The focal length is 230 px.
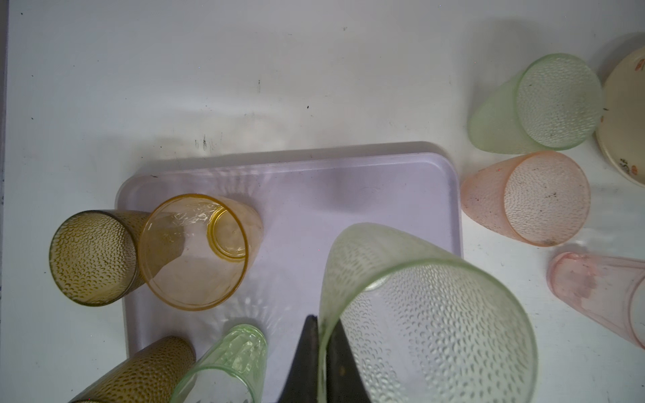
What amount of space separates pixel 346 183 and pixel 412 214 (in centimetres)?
8.2

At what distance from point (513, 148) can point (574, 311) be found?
0.696 ft

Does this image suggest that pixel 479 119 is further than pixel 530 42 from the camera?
No

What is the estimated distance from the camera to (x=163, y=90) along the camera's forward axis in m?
0.26

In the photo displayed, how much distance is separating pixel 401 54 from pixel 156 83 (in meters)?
0.28

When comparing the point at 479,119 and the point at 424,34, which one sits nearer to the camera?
the point at 479,119

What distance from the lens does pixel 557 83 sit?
0.20 metres

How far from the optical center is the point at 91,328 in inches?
10.47

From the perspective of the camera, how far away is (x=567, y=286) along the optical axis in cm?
23.7

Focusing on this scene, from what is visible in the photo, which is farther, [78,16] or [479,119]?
[78,16]

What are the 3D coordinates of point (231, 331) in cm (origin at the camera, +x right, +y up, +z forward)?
(-10.2, -14.4, 25.6)

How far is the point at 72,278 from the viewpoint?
191mm

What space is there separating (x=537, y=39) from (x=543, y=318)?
0.984 feet

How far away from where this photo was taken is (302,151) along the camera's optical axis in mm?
260

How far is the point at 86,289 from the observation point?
19.3 cm

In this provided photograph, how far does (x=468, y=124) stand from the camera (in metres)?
0.25

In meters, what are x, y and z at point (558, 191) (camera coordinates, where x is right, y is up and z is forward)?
(0.213, 0.003, 0.203)
